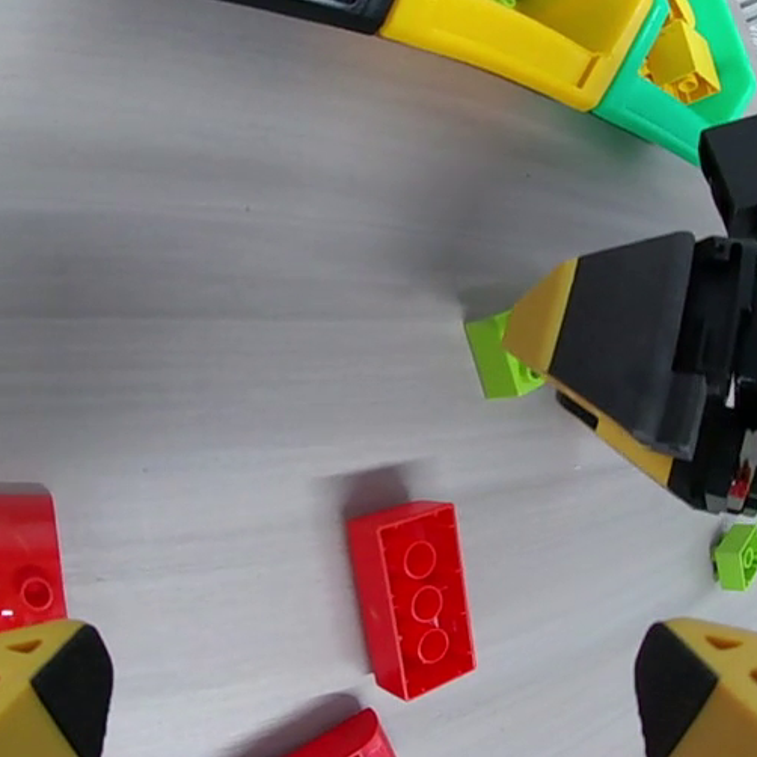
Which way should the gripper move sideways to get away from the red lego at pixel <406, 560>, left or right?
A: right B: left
B
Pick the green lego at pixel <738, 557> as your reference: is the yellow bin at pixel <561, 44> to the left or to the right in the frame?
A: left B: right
A
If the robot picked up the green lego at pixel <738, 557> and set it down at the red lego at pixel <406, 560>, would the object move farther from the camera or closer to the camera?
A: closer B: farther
A
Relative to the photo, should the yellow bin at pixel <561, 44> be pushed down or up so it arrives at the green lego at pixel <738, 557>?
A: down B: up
A
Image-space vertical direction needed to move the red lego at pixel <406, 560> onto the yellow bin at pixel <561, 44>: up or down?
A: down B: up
B
